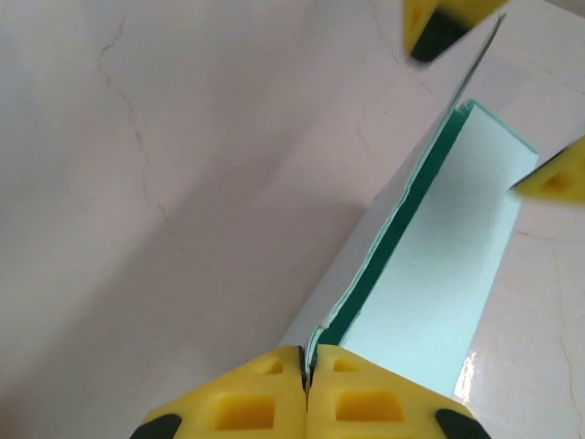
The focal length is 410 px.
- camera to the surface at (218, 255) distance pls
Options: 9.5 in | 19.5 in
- 9.5 in
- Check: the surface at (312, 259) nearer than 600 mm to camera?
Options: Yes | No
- Yes
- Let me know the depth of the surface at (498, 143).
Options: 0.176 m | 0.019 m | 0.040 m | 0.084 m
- 0.176 m
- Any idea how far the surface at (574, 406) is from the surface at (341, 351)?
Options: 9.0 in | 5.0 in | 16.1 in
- 9.0 in
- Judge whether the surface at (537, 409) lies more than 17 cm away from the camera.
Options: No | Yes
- Yes
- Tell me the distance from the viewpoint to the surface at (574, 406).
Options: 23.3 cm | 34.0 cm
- 23.3 cm
